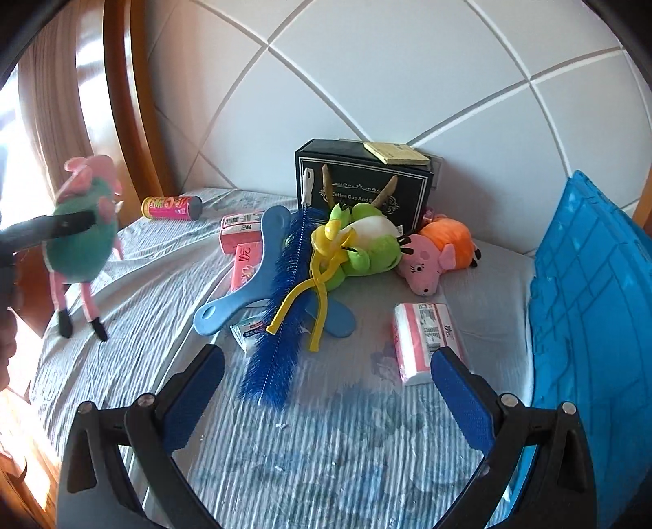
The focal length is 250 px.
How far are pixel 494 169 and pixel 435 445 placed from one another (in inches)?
22.29

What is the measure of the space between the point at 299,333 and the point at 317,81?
0.537 meters

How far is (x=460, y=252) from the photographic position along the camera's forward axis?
441mm

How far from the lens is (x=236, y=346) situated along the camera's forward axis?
373 mm

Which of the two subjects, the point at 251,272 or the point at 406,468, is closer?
the point at 406,468

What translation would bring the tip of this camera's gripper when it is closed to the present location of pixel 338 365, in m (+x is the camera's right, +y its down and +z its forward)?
(0.017, 0.097, 0.226)

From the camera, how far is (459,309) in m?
0.417

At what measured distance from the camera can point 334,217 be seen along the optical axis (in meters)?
0.442

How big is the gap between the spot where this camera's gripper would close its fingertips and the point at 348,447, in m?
0.237

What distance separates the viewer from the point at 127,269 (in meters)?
0.490

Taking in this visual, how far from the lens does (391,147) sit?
461 mm

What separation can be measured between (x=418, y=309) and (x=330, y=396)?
7.12 inches

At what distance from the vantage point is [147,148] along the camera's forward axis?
594mm

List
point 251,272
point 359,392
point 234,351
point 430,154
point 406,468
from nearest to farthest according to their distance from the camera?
point 406,468, point 359,392, point 234,351, point 251,272, point 430,154

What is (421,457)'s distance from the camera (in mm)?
252

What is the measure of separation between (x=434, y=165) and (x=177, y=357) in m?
0.644

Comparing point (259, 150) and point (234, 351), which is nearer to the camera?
point (234, 351)

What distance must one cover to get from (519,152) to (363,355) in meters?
0.552

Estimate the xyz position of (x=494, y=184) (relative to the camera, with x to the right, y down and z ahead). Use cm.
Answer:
(40.1, -21.6, 46.9)

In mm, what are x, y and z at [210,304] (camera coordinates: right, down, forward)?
(-182, 46, 365)

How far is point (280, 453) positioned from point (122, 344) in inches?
14.20

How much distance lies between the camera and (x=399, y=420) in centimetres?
29.4

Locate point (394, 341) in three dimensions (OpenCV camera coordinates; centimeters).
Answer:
(10.7, 10.1, 36.9)

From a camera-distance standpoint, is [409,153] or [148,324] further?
[409,153]

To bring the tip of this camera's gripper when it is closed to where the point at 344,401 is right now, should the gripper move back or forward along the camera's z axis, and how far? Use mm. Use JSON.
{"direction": "forward", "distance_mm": 188}

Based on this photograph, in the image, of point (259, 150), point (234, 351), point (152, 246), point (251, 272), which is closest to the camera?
point (234, 351)

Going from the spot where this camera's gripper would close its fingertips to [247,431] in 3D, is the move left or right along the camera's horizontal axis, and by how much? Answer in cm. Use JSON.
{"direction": "left", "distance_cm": 10.7}
